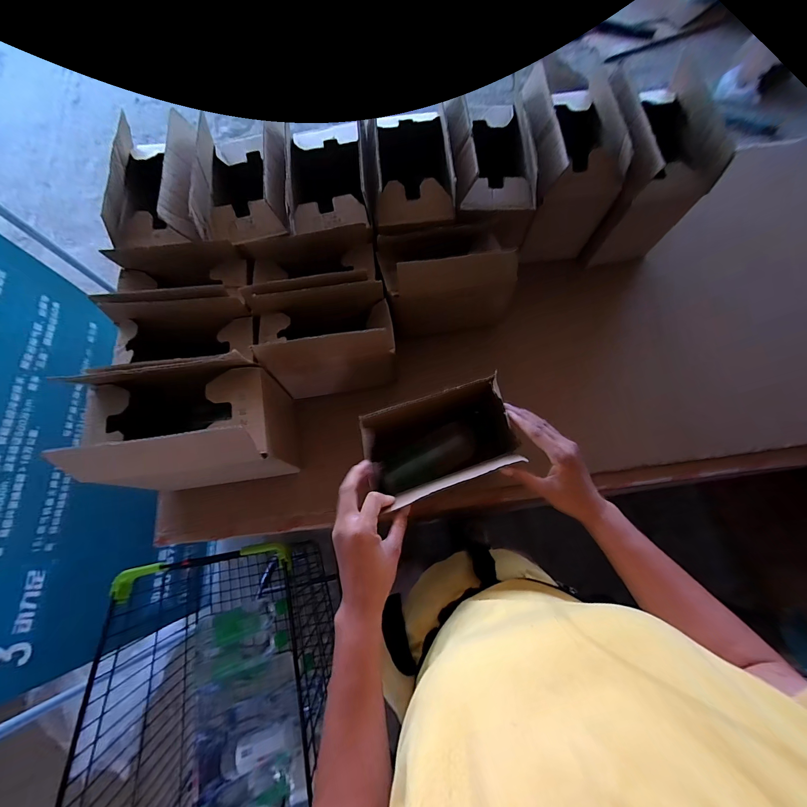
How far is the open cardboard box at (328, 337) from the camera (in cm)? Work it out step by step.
Endpoints: (254, 357), (390, 318)
Actual size ≈ 22.9 cm
Size in pixels = sqrt((390 - 254)^2 + (357 - 318)^2) = 141 px
Focal length ≈ 340 px
Distance = focal length * actual size / size in pixels = 340 * 22.9 / 141 = 55.2 cm
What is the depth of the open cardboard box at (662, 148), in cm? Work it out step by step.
Endpoints: (682, 58), (649, 250)
Actual size ≈ 36.1 cm
Size in pixels = sqrt((682 - 649)^2 + (250 - 58)^2) = 195 px
Distance = focal length * actual size / size in pixels = 340 * 36.1 / 195 = 62.9 cm
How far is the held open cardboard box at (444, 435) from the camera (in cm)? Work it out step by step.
Endpoints: (364, 457), (504, 405)
Actual size ≈ 21.6 cm
Size in pixels = sqrt((504 - 364)^2 + (457 - 405)^2) = 149 px
Distance = focal length * actual size / size in pixels = 340 * 21.6 / 149 = 49.3 cm
